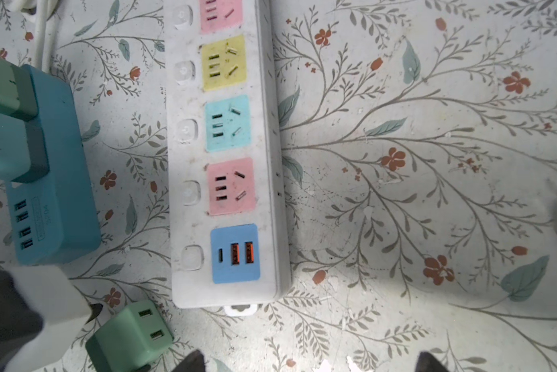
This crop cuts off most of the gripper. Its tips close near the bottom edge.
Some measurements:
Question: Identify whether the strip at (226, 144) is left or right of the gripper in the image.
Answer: Left

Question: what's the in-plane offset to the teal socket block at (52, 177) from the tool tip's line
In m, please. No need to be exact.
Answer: Left: 0.20 meters, then up: 0.01 meters

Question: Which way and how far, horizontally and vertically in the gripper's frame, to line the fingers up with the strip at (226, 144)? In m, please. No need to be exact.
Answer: Left: 0.06 meters, then up: 0.04 meters

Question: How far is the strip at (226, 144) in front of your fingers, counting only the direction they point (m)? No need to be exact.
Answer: About 0.12 meters

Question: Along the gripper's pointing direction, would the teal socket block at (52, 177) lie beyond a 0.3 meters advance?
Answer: Nope

